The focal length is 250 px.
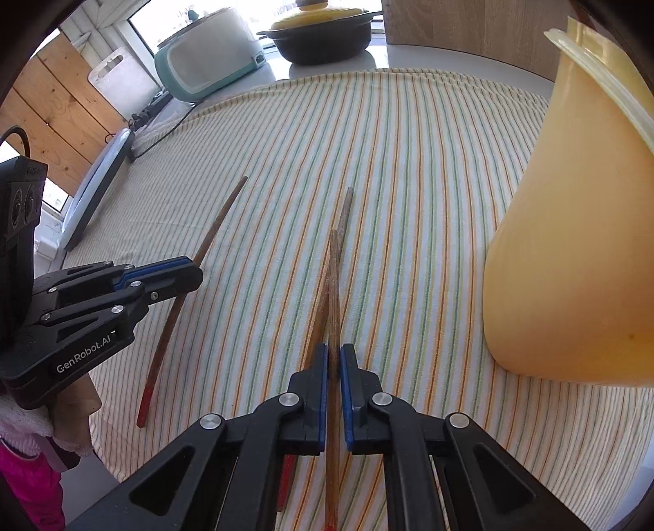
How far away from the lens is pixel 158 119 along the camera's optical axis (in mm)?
342

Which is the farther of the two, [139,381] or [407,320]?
[139,381]

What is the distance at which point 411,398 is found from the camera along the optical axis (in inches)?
4.73

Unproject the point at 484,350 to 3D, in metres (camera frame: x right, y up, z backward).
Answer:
(0.088, -0.038, -0.119)

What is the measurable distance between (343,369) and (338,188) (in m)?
0.127

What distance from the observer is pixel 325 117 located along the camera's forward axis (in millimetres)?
205

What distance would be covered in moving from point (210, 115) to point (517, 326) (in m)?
0.394

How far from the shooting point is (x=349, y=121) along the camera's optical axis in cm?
19.6

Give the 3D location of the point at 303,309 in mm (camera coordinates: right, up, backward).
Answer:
(-15, -16, -149)

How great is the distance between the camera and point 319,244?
0.161 metres

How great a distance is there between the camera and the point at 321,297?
14.6 centimetres

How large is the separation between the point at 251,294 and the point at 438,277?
11.8 centimetres

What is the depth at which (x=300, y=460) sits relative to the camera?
12.0cm

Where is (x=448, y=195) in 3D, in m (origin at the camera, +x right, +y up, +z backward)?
(0.083, 0.061, -0.153)

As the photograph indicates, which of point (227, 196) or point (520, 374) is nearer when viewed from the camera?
point (520, 374)

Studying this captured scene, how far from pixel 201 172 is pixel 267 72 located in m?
0.240

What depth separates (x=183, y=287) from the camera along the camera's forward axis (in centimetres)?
14.0

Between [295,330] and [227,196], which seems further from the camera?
[227,196]

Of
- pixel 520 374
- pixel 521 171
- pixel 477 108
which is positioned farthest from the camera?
pixel 477 108

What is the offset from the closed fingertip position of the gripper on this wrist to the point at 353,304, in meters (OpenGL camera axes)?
(0.013, 0.025, -0.015)

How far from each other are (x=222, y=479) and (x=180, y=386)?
4.86 inches

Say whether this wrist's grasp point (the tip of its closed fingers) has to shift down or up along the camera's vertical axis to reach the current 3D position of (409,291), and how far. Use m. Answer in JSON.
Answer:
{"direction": "up", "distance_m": 0.032}

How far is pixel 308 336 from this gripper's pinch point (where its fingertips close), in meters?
0.020

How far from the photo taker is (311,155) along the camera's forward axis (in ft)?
0.624

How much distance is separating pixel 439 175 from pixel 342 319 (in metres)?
0.125

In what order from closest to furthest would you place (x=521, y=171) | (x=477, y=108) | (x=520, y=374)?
(x=520, y=374)
(x=521, y=171)
(x=477, y=108)

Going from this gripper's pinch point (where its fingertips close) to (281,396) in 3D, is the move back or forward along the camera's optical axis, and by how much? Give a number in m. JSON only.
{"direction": "back", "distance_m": 0.050}
